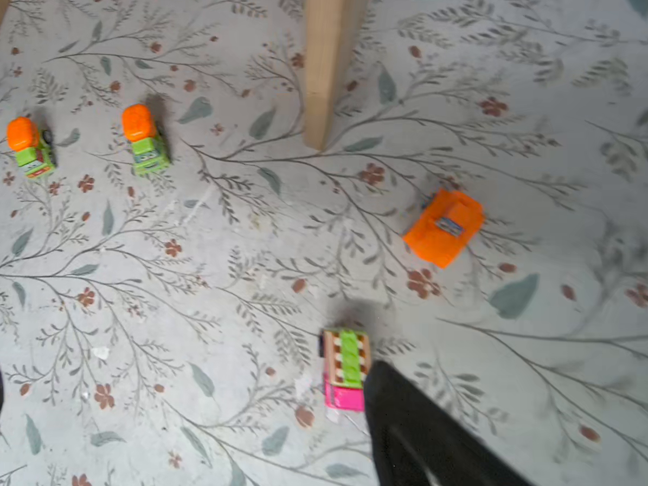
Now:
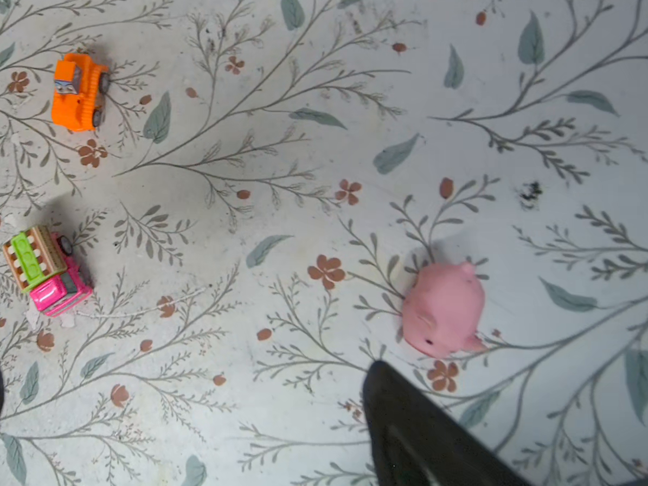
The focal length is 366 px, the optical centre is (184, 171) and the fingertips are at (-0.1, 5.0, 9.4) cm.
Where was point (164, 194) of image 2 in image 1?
[488, 370]
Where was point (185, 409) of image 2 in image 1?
out of view
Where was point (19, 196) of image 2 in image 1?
[331, 276]
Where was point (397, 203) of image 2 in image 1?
out of view
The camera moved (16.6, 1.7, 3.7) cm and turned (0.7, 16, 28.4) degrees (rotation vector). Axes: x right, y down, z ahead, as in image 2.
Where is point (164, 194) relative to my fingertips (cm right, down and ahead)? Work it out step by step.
In image 1: (488, 370)
Lens distortion: small
With the camera's turn undone = (488, 370) rotated by (-0.7, -16, -28.4) degrees = (393, 222)
Disparity in x = 393 - 164 = 229 px
Pixels from centre = 393 - 184 = 209 px
Depth = (focal length * move right - pixels from centre * move ahead) / disparity = (366 * 16.6 - 209 * 3.7) / 229 = (6075.6 - 773.3) / 229 = 5302.3 / 229 = 23.2 cm
Right of the camera = (x - centre x) * depth / focal length = (164 - 184) * 23.2 / 366 = -1.3 cm
Down from the camera = (y - centre y) * depth / focal length = (194 - 171) * 23.2 / 366 = 1.5 cm
Offset = (right, down, depth) - fingertips = (-1.3, 1.5, 23.2) - (-0.1, 5.0, 9.4) = (-1.2, -3.5, 13.8) cm
If I closed now, would that point be between the fingertips? no
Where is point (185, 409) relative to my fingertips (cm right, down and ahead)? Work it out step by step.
In image 1: out of view, so can't triangulate
Estimated depth ≈ 21.6 cm
Right of the camera ≈ 0.1 cm
Down from the camera ≈ 13.2 cm
Offset = (right, down, depth) - fingertips = (0.1, 13.2, 21.6) - (-0.1, 5.0, 9.4) = (0.2, 8.2, 12.2) cm
If I closed now, would that point be between the fingertips? no
